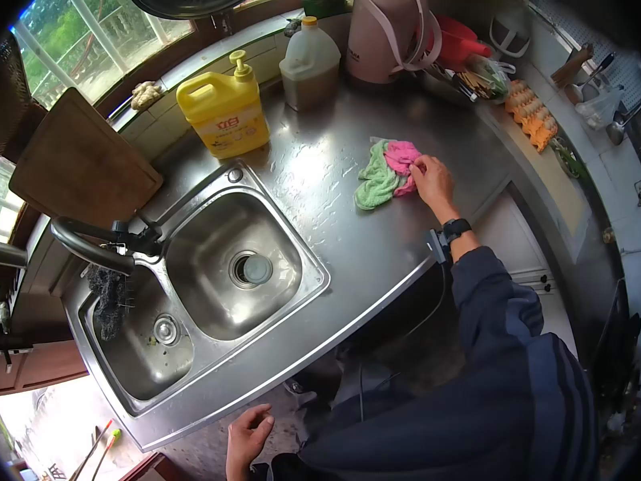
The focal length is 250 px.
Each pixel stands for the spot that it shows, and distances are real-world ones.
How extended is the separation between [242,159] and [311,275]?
1.026 feet

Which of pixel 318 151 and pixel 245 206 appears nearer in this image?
pixel 318 151

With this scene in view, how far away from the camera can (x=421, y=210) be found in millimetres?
566

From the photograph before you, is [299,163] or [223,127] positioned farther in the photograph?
[299,163]

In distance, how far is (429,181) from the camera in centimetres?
44.5

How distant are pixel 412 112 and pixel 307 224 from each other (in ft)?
1.899

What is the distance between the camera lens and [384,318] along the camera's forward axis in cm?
105.9

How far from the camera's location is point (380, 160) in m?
0.537

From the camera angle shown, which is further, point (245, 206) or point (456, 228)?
point (245, 206)

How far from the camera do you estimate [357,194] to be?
51.9 centimetres

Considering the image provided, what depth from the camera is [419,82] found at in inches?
24.20

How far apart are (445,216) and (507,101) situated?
68.8cm

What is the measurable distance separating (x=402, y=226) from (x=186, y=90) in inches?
20.98

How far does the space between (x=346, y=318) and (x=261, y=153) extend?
0.418 m

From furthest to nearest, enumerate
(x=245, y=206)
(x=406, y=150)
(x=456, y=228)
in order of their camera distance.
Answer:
(x=245, y=206) → (x=406, y=150) → (x=456, y=228)

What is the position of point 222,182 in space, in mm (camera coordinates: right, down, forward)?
(-237, -142, 554)

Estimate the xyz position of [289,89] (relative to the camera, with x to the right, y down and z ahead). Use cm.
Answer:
(-7.3, -36.8, 51.6)

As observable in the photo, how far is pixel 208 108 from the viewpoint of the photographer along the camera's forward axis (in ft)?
1.171

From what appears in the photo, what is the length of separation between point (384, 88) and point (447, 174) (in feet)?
1.380

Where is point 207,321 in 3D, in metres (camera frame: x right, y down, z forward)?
(-0.299, 0.211, 0.577)

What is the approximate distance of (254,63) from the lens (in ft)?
1.532

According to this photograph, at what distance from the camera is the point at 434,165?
17.55 inches

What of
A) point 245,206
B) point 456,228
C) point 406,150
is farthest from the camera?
point 245,206
